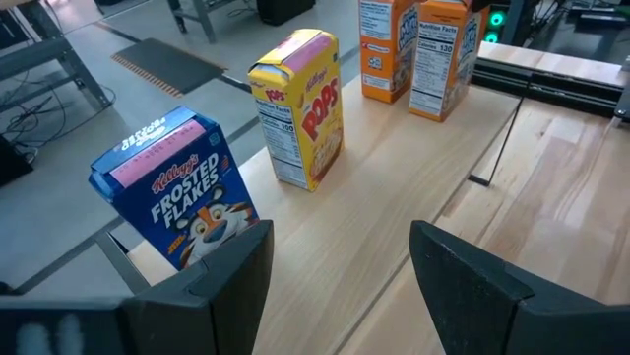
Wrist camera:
What is the two-direction offset between the gripper axis and the yellow cereal box at [293, 74]?
(A) 0.027 meters left; 0.049 meters down (B) 0.027 meters left; 0.049 meters up (C) 0.027 meters right; 0.049 meters up (D) 0.027 meters right; 0.049 meters down
(B)
Does the hand have to go higher or lower in its camera image to point at the orange box at [388, 16]?
(A) up (B) down
(A)
To grab the blue cereal box at [164, 177], do I steer left or right?
(A) right (B) left
(B)
Does the orange box at [388, 16] lie on the left-hand or right-hand side of the gripper?
(A) left (B) right
(B)
gripper pushed 0.3 meters where it points... still short of the orange box at [388, 16]?
(A) Yes (B) No
(B)
would 0.2 meters of forward travel leave the gripper short of the yellow cereal box at [293, 74]
(A) Yes (B) No
(B)
